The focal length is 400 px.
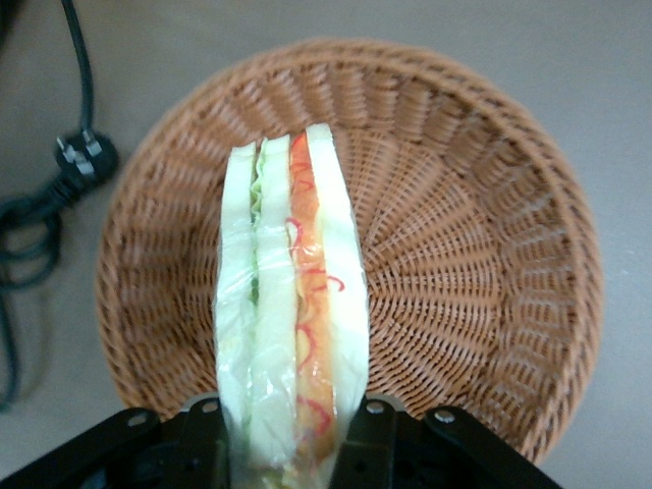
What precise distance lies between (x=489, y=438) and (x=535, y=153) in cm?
16.1

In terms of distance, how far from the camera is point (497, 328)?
26.0cm

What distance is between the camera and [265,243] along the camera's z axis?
0.464 feet

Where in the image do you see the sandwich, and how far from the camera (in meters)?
[291, 305], 0.127 meters

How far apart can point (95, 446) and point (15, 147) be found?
293 millimetres

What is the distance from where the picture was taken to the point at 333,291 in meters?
0.131

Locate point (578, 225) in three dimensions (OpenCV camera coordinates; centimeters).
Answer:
(13.4, -1.3, 21.1)

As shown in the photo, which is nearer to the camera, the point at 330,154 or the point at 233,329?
the point at 233,329

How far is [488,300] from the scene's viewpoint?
258 mm

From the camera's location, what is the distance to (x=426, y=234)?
25.6cm

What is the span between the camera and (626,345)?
0.879 ft

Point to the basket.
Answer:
(479, 255)

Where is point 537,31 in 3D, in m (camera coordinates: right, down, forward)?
(0.140, -0.147, 0.263)

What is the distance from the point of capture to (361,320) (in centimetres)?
12.8

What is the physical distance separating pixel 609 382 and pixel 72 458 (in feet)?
1.023

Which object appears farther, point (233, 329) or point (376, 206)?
point (376, 206)

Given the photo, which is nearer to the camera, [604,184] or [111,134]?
[604,184]

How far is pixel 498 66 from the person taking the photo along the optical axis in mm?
266

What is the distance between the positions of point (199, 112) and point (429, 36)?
164 mm
